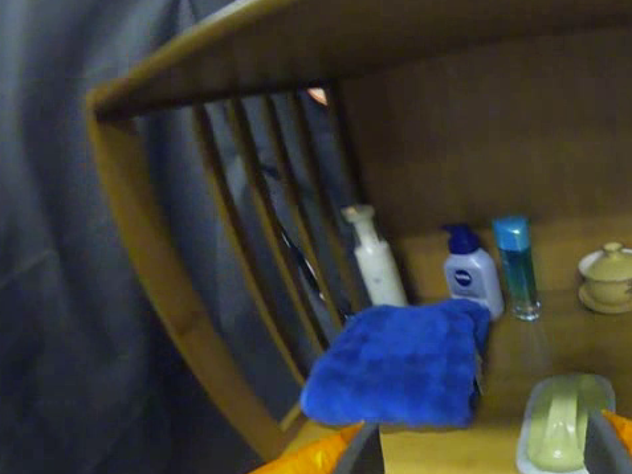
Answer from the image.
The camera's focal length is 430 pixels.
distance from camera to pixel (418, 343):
41.6cm
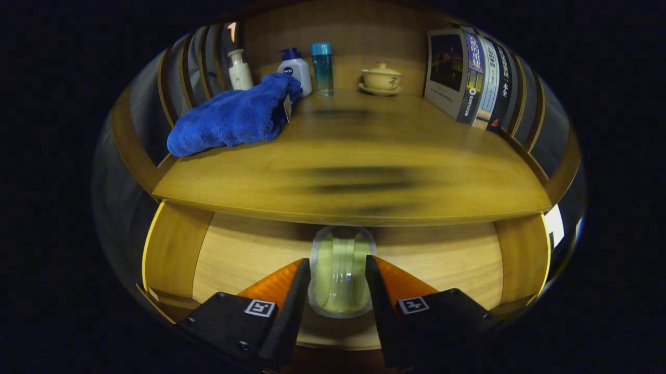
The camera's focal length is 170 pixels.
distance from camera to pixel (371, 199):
10.5cm
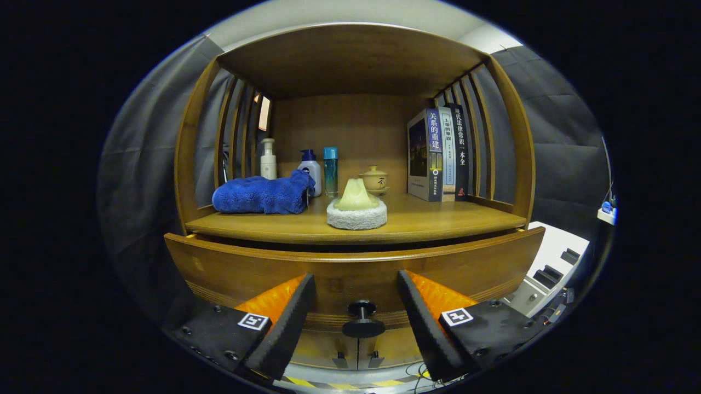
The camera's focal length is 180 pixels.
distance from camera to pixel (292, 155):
53.6cm
